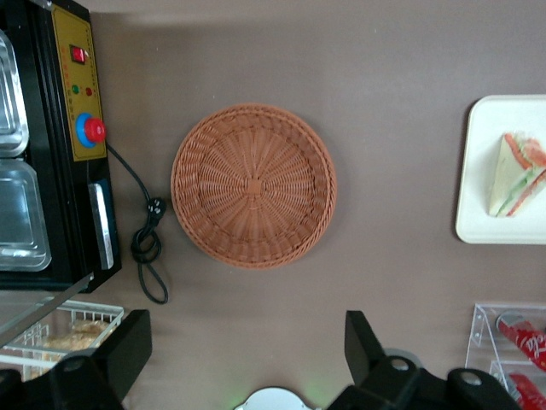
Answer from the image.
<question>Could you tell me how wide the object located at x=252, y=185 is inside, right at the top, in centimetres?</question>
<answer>Around 27.4cm</answer>
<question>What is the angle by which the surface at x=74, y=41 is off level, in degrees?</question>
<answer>Around 89°</answer>
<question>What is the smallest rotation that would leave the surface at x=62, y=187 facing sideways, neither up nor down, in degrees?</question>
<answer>Around 55°</answer>
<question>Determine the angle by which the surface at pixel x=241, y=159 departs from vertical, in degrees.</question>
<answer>Around 88°</answer>
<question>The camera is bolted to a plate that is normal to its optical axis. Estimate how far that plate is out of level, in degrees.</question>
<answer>Around 13°</answer>
